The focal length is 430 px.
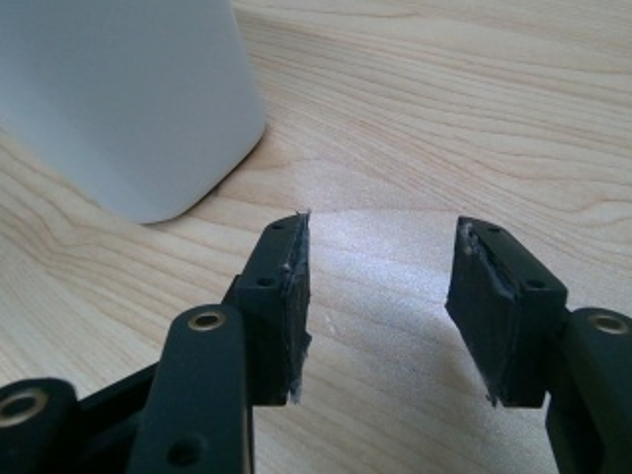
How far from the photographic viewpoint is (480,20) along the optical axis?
0.187 meters

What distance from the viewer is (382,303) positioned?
12.8cm

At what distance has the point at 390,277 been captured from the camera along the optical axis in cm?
13.2

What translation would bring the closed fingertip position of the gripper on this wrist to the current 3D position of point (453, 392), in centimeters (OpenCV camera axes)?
(2.0, 3.5, 0.0)

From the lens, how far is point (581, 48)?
16.8cm

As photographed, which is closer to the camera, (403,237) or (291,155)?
(403,237)

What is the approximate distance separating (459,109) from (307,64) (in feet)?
0.235

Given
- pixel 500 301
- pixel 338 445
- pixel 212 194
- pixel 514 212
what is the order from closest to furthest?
pixel 500 301
pixel 338 445
pixel 514 212
pixel 212 194

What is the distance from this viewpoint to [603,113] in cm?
14.9

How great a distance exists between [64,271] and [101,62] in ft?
0.272

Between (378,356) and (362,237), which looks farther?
(362,237)

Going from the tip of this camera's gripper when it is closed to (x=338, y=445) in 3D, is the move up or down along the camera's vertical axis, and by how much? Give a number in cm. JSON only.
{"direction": "down", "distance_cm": 4.8}

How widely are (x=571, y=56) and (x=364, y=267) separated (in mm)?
125

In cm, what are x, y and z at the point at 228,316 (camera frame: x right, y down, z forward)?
(-1.4, 1.3, 7.2)

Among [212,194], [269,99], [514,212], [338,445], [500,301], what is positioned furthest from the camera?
[269,99]

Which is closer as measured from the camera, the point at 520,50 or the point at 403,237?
the point at 403,237

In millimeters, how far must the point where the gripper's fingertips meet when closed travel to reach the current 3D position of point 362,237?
30

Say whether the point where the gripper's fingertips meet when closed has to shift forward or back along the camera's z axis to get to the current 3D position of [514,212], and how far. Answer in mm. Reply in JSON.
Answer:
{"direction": "forward", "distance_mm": 24}

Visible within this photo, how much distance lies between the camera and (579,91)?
0.156 m

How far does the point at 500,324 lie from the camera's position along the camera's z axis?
76 mm

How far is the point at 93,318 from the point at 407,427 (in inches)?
4.12

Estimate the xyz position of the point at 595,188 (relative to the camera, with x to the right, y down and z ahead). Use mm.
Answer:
(92, -16, 134)

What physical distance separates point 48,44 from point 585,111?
0.166m

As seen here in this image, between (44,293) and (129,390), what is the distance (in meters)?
0.108

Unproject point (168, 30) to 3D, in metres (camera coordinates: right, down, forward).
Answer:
(-0.038, -0.054, 0.114)

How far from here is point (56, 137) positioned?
0.119 meters

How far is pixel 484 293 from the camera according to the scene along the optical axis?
0.083 meters
